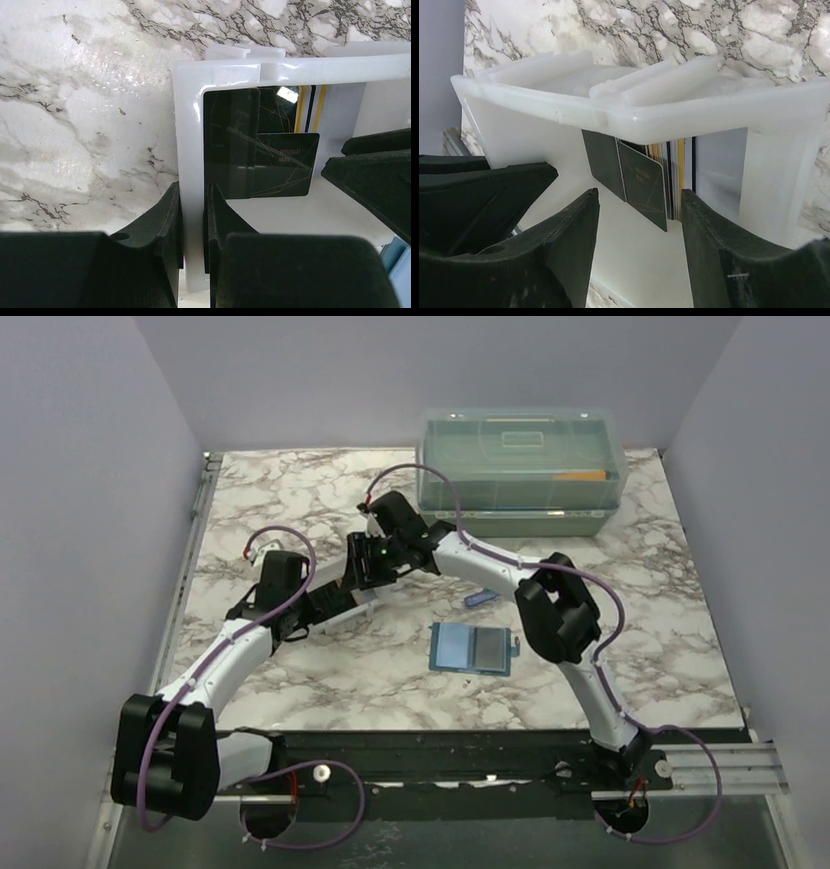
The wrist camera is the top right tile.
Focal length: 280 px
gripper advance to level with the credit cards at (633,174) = 1.4 in
